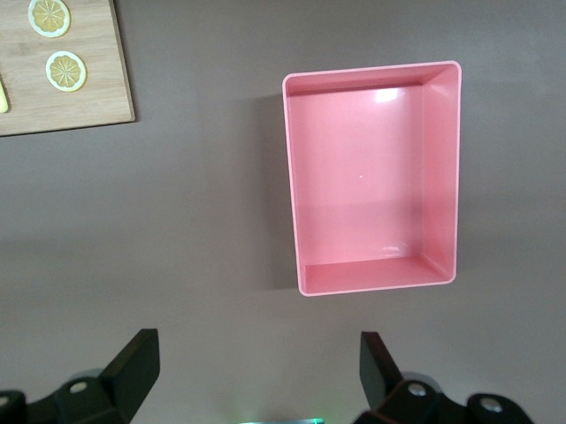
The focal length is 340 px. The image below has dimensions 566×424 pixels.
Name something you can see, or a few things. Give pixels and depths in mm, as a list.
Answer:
- bin [371,177]: 584 mm

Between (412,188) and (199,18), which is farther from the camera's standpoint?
(412,188)

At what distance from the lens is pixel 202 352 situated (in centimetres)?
65.2

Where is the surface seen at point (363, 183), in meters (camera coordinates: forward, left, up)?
(0.586, -0.135, 0.052)

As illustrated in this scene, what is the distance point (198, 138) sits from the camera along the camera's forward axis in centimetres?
56.4

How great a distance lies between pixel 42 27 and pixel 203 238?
0.403m

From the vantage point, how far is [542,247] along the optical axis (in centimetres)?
61.5

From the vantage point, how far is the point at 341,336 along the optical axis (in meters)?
0.649

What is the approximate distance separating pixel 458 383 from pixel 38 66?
932 millimetres

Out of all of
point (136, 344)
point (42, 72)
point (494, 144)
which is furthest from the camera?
point (494, 144)

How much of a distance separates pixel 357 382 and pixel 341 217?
1.112ft

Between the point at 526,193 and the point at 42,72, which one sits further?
the point at 526,193

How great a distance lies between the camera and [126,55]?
0.534m

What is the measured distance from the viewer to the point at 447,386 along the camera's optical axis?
67.7 cm

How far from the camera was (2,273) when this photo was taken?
609mm

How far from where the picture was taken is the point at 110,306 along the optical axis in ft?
2.059

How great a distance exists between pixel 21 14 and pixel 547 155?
865mm

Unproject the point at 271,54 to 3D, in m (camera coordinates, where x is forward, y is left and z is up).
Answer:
(0.538, 0.021, 0.251)
